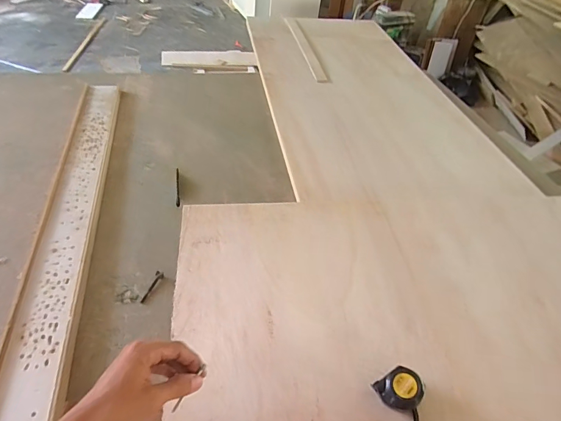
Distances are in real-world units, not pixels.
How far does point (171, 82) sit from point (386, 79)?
811mm

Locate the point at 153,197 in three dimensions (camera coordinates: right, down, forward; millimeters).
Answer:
(-322, -33, 949)

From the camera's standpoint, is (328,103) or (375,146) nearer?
(375,146)

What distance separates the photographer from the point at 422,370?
62.5cm

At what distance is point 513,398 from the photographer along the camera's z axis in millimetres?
616

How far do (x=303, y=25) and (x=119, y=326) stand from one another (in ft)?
5.242

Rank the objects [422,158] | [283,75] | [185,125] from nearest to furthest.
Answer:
[422,158] < [185,125] < [283,75]

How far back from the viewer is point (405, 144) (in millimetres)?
1097

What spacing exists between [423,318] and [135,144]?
34.77 inches

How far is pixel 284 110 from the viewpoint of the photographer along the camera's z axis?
1.260 meters

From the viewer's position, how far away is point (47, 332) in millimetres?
668

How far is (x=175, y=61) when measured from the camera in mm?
2605

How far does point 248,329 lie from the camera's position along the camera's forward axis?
65.7cm

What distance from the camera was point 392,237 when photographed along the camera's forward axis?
81.7 cm

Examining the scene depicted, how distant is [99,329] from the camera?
69.9cm

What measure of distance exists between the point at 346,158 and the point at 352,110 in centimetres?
25.6

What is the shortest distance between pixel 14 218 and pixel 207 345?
0.558 meters

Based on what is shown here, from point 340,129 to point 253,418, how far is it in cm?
86.7

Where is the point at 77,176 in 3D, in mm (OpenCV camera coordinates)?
(-519, -86, 952)

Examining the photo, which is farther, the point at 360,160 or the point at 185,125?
the point at 185,125

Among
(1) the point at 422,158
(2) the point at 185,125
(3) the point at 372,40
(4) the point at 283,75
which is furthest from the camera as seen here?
(3) the point at 372,40

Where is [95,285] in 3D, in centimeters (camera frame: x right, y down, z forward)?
(-37.3, 15.2, 75.2)

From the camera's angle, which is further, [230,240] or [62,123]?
[62,123]
